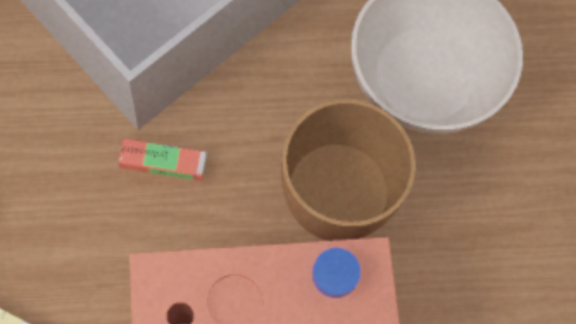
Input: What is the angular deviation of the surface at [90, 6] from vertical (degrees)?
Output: 90
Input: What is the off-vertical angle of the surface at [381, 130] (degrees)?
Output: 3
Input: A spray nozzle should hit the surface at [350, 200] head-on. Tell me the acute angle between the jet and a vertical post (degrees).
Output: 0
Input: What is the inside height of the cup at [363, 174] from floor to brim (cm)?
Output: 6.8
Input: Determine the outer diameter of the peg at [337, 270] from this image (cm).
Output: 3.0
